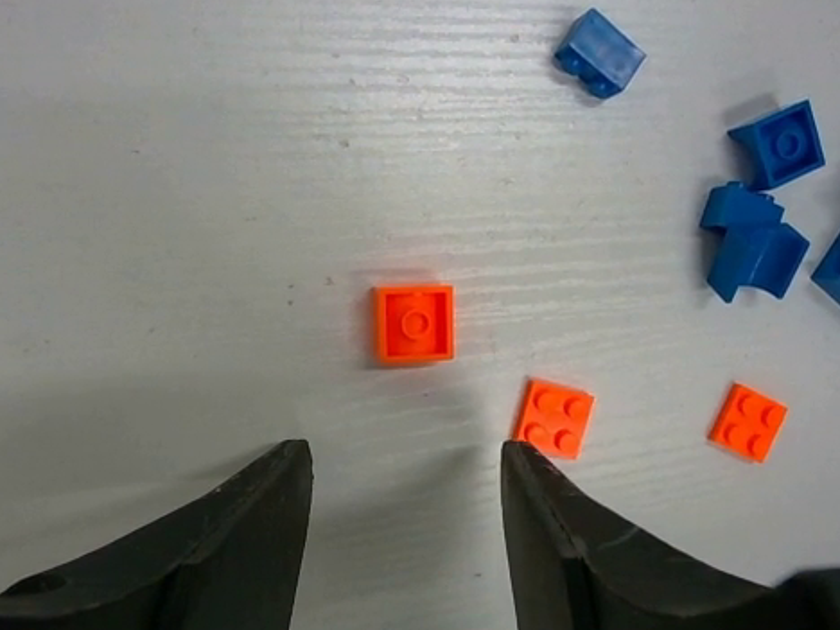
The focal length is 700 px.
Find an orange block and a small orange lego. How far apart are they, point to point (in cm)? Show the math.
Orange block: at (751, 419), depth ≈ 17.7 cm
Small orange lego: at (411, 315), depth ≈ 15.1 cm
Gap across the image ≈ 8.8 cm
Depth gap = 17.7 - 15.1 = 2.6 cm
Distance = √(gap across the image² + depth gap²) = √(8.8² + 2.6²) = 9.2 cm
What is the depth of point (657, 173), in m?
0.162
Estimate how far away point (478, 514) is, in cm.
16.6
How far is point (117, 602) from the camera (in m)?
0.064
